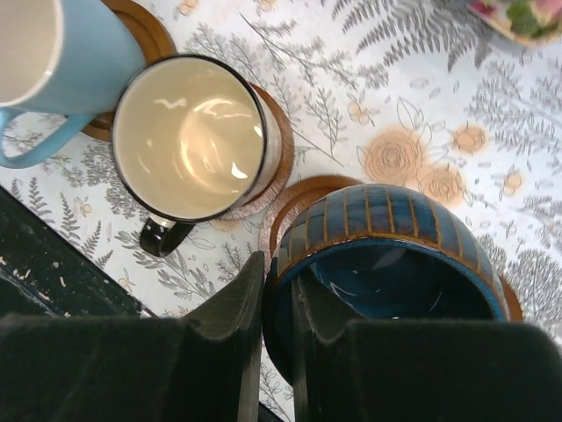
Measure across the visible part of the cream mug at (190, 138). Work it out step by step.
Actual size: about 8.9 cm
Opposite edges: (123, 183), (257, 94)
Apparent size = sqrt((257 - 123)^2 + (183 - 94)^2) = 161 px
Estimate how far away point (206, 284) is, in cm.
30.0
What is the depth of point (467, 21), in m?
0.239
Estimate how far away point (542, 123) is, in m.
0.243
